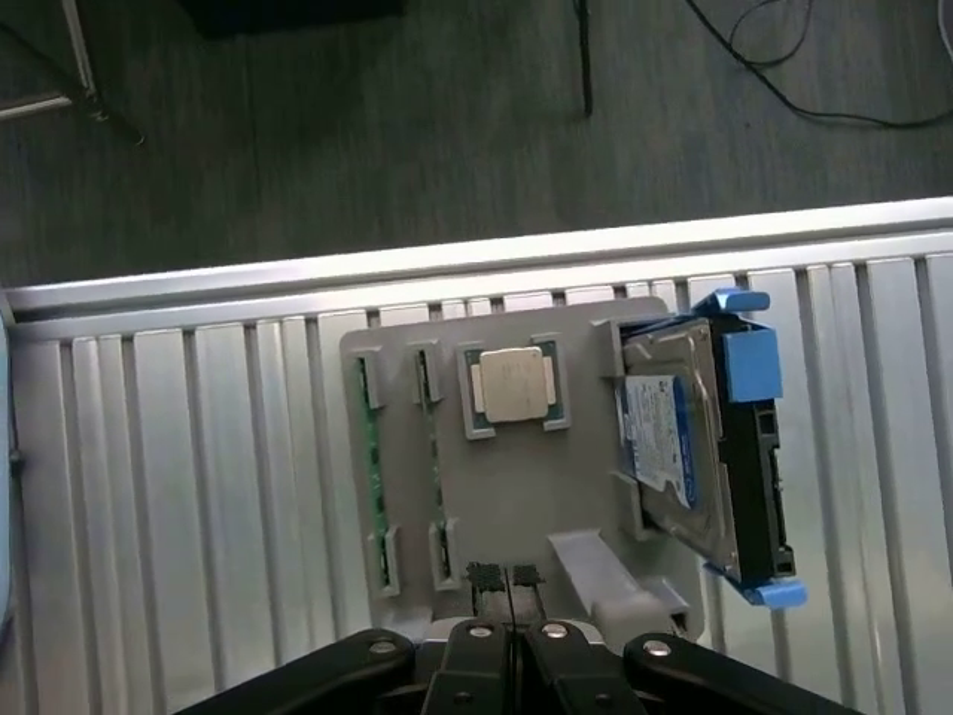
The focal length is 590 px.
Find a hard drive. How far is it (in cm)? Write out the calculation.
Position in the image: (696, 428)
Endpoints: (693, 320), (712, 565)
Span in pixels = sqrt((712 - 693)**2 + (565 - 320)**2) = 246 px
Actual span ~ 10.1 cm
Distance = focal length * actual span / span in pixels = 590 * 10.1 / 246 = 24.2 cm
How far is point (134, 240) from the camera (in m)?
1.208
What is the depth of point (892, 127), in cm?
126.0
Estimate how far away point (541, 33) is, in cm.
124.5
